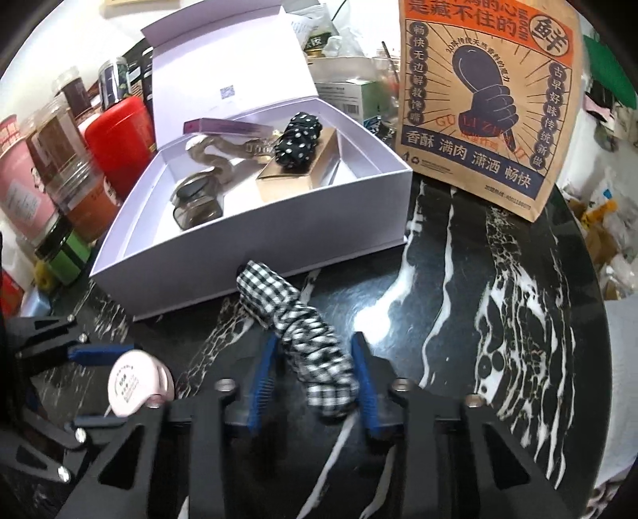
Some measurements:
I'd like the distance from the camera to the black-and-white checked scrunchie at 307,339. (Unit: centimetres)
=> 10.3 cm
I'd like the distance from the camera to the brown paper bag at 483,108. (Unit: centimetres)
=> 12.6 cm
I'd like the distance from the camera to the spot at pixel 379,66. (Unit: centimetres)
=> 24.7 cm
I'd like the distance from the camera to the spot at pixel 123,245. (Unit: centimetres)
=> 16.3 cm
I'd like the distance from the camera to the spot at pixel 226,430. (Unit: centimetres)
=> 5.8 cm
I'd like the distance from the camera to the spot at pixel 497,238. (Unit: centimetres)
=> 15.7 cm
